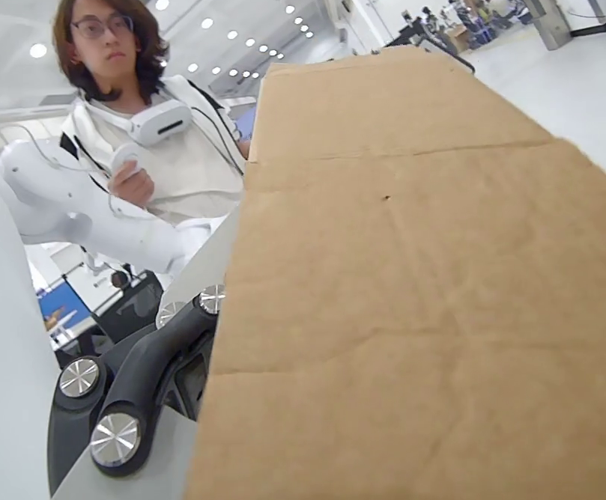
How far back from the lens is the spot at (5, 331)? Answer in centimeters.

Around 29.8 centimeters.

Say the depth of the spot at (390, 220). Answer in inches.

Its depth is about 2.9 inches.

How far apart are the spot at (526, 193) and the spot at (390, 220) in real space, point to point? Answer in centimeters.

Approximately 2.9 centimeters.

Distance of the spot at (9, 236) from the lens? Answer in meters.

It's roughly 0.316 meters from the lens.

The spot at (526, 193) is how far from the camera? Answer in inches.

Estimated at 3.0 inches.

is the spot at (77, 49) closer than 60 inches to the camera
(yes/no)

Yes.

